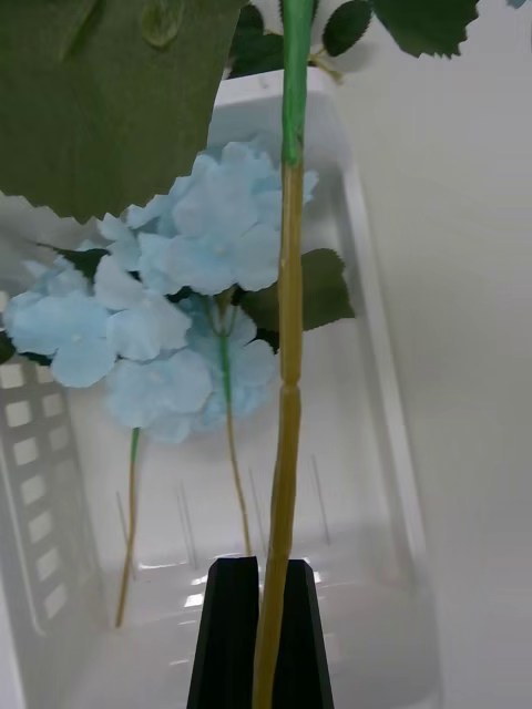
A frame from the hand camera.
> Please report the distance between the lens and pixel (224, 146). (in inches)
about 10.2 in
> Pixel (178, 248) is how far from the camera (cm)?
about 24.1 cm
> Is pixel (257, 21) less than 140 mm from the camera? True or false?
false
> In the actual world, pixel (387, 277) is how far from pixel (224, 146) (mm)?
about 168 mm
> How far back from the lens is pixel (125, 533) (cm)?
about 34.1 cm
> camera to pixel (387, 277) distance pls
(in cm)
about 35.4 cm
